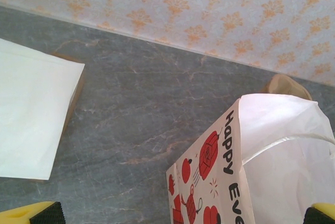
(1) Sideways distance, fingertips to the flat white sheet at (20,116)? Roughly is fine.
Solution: 24 centimeters to the left
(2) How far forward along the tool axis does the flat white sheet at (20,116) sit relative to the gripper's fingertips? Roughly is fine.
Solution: about 26 centimeters
